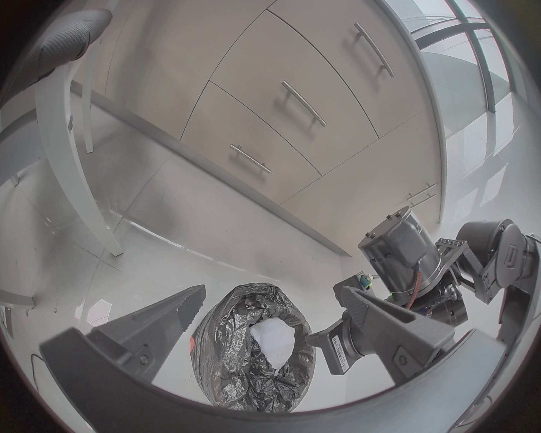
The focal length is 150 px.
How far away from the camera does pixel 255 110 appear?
34.8 cm

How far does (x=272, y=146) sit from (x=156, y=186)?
408 millimetres

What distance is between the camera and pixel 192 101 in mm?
326

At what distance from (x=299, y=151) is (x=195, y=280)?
20.12 inches

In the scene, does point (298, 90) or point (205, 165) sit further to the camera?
point (205, 165)

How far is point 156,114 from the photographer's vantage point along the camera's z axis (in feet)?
1.126

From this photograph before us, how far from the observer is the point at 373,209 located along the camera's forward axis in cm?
60.1

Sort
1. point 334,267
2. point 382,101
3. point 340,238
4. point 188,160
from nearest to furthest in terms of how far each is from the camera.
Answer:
point 382,101 → point 188,160 → point 340,238 → point 334,267

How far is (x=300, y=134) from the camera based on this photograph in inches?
15.43

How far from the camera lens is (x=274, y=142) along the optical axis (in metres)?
0.425

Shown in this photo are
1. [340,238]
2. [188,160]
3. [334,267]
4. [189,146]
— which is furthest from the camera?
[334,267]

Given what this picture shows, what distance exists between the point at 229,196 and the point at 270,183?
0.192 metres

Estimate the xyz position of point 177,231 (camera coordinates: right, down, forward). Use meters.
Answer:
(-0.291, 0.045, 0.413)

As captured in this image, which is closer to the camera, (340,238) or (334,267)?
(340,238)

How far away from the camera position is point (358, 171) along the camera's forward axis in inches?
18.17

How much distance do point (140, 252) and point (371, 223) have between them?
0.968 m

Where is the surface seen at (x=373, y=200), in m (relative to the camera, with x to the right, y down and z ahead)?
(0.450, -0.074, 0.554)

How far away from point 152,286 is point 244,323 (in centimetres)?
29.5

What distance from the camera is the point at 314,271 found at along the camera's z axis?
805 millimetres

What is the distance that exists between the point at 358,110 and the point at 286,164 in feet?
0.912

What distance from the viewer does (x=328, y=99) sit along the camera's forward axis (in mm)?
300

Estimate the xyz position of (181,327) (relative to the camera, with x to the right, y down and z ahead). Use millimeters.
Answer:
(-50, 62, 62)

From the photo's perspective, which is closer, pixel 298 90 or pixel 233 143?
pixel 298 90
